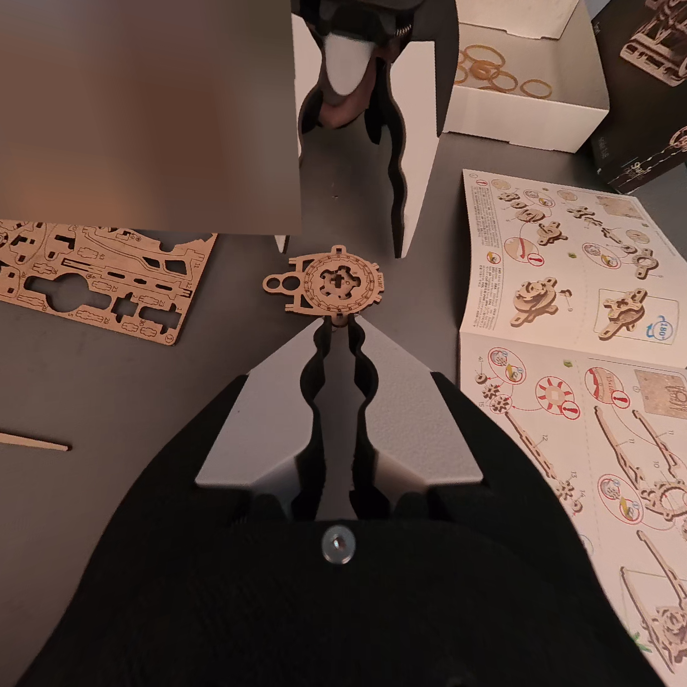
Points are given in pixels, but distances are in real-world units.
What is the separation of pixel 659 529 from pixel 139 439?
27.0 cm

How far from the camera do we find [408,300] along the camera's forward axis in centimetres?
18.8

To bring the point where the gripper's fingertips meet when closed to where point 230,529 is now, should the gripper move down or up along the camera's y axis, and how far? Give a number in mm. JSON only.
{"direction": "down", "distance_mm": 47}

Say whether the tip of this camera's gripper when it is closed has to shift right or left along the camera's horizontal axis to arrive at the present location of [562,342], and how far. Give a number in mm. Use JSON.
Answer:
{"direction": "right", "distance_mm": 137}

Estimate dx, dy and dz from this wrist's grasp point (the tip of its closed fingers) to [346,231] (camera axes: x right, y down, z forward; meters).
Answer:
(0.004, -0.067, 0.053)

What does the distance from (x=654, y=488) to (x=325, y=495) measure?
6.83 inches

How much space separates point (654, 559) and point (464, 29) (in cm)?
47.2

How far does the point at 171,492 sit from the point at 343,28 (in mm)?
211

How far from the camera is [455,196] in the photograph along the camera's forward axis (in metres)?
0.224

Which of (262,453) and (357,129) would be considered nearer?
(262,453)

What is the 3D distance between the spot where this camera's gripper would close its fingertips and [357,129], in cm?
19.4

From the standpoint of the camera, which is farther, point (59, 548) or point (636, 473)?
point (636, 473)

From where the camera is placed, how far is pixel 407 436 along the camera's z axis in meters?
0.074

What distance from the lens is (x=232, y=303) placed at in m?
0.181

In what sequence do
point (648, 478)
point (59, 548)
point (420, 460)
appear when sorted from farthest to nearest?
point (648, 478) > point (59, 548) > point (420, 460)

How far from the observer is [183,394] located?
16.0cm

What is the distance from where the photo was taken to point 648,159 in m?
0.199

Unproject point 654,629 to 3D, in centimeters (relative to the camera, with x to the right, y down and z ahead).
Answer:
(14.2, 13.0, 13.1)

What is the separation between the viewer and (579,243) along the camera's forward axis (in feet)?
0.632

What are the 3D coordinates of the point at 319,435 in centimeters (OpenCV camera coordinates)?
(-0.7, 2.7, 8.3)

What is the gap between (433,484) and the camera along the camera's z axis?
2.50 inches

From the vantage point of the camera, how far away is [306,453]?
0.071 metres

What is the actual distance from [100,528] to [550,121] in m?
0.393

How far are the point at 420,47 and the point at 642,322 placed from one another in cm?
19.8

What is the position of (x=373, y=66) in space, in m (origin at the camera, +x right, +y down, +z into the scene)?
(0.019, -0.171, 0.178)

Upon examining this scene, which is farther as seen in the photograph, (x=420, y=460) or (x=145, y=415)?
(x=145, y=415)

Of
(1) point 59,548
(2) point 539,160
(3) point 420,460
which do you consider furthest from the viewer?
(2) point 539,160
